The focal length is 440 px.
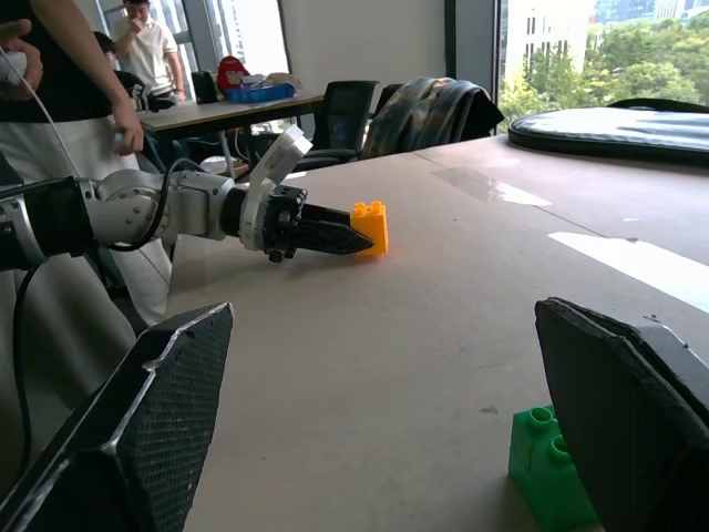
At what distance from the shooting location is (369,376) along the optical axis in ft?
0.866

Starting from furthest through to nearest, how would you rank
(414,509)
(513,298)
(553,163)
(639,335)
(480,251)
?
(553,163), (480,251), (513,298), (414,509), (639,335)

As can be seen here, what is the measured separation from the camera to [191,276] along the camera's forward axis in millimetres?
414

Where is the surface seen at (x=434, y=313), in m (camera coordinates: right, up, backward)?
(0.064, -0.035, -0.312)

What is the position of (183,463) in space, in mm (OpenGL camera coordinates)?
(-27, -33, -73)

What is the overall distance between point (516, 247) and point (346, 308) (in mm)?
165

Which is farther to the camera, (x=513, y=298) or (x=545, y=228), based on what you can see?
(x=545, y=228)

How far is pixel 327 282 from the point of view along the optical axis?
0.374m

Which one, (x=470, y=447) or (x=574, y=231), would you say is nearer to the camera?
(x=470, y=447)

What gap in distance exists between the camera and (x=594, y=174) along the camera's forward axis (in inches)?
21.80

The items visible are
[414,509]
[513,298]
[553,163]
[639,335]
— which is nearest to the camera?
[639,335]

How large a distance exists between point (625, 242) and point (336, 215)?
25.4cm

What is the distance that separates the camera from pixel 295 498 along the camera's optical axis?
19.8cm

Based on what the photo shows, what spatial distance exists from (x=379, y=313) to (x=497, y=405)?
0.115m

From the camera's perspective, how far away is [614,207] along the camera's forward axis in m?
0.444

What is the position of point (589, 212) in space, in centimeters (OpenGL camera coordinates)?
(24.9, 5.3, -44.2)

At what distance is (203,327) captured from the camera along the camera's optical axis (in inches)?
3.34

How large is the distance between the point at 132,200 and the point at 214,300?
112mm

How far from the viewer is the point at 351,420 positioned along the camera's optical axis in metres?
0.235

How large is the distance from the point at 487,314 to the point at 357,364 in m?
0.098

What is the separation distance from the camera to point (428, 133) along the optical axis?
0.948m

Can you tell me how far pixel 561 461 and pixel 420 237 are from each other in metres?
0.284

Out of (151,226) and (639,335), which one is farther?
(151,226)
